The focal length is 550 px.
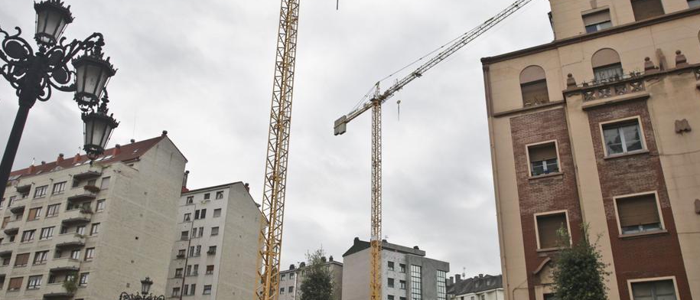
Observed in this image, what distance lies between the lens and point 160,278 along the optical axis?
56086mm

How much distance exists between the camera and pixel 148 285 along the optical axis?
75.7 ft

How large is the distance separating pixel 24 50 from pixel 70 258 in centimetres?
4844

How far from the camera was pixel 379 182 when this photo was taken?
70905 mm

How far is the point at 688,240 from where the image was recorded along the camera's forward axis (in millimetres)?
19152

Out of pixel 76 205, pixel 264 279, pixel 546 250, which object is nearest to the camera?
pixel 546 250

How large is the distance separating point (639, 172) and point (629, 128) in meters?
2.07

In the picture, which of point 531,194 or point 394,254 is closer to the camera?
point 531,194

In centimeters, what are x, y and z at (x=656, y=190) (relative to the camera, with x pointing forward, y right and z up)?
(2039, 1157, -155)

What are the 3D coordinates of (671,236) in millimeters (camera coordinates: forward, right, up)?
(19510, 11650, -3120)

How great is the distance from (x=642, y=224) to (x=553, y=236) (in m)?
3.29

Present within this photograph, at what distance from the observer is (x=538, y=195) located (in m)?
22.9

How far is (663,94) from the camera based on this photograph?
71.4 ft

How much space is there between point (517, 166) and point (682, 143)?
249 inches

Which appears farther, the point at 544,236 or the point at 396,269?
the point at 396,269

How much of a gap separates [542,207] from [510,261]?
8.48 feet

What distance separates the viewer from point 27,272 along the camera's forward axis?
53865 mm

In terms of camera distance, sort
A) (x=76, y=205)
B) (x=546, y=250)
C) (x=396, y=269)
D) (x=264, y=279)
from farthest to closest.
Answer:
(x=396, y=269) > (x=76, y=205) > (x=264, y=279) > (x=546, y=250)

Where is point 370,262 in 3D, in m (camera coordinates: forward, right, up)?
(69.21, 2.65, -14.21)

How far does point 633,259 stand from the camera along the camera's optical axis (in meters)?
19.7

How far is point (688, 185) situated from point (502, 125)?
7.98 meters

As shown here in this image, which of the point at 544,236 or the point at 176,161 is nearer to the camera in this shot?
the point at 544,236

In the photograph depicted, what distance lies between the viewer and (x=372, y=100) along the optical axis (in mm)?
79745
